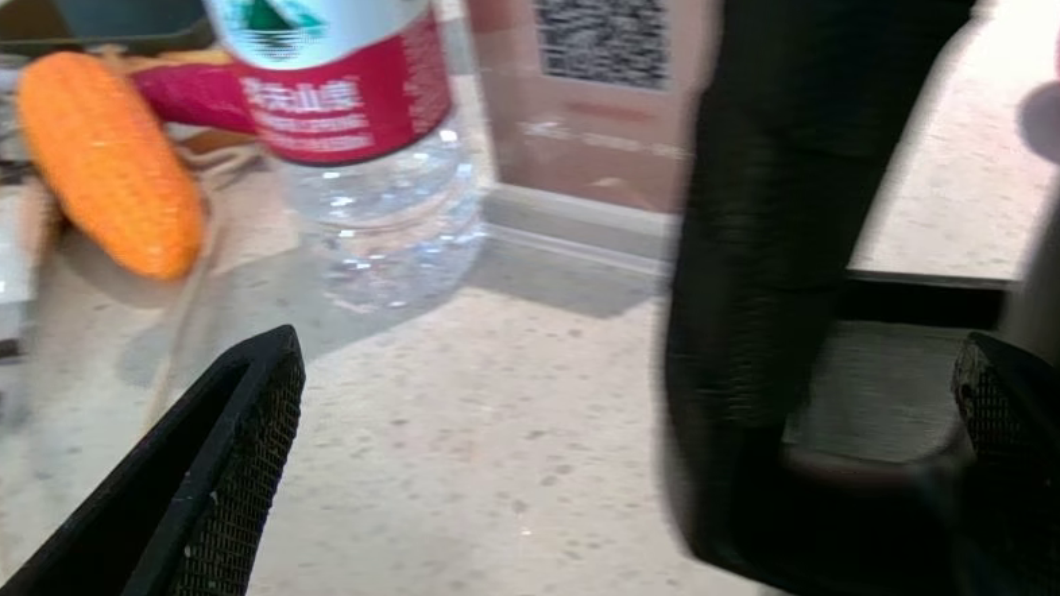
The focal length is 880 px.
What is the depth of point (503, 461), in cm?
25.1
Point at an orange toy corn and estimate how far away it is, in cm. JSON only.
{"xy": [104, 157], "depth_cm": 32.3}
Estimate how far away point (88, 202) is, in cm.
31.9
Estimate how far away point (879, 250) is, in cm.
29.4
